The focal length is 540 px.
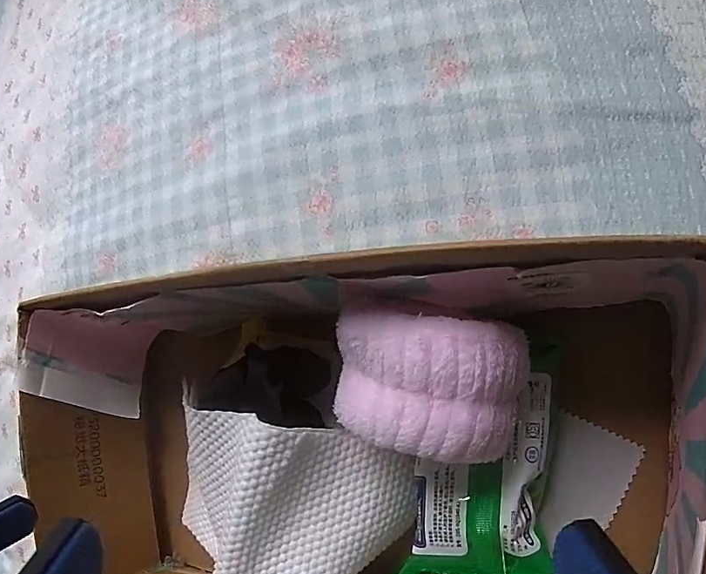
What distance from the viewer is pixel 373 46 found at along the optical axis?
0.286 m

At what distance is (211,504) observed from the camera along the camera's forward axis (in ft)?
0.815

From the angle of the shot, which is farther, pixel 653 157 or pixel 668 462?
pixel 653 157

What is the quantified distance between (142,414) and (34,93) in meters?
0.355

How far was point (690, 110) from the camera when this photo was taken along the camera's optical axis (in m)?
0.215

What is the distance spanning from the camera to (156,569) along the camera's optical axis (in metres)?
0.285

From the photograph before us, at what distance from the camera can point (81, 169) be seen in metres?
0.385

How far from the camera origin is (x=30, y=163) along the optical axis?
0.423m

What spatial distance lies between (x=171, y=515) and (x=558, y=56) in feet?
1.152

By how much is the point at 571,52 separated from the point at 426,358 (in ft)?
0.605

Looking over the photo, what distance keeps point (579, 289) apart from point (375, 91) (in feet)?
0.532

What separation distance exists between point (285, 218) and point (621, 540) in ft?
0.795

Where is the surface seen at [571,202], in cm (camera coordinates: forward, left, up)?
(23.8, -10.3, 4.3)

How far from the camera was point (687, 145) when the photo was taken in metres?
0.216

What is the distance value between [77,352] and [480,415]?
8.73 inches

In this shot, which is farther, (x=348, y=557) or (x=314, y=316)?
(x=314, y=316)

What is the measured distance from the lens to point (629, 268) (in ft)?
0.506

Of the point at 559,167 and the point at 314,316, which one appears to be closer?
the point at 559,167

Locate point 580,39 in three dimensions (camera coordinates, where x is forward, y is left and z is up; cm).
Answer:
(24.0, -11.7, 13.3)

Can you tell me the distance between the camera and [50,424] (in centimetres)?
25.1

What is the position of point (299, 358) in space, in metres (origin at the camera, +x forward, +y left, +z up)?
(0.241, 0.024, -0.032)

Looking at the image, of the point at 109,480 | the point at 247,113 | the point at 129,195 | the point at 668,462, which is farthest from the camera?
the point at 129,195

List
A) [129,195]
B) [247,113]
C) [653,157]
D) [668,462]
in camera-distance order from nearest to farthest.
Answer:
[668,462] < [653,157] < [247,113] < [129,195]
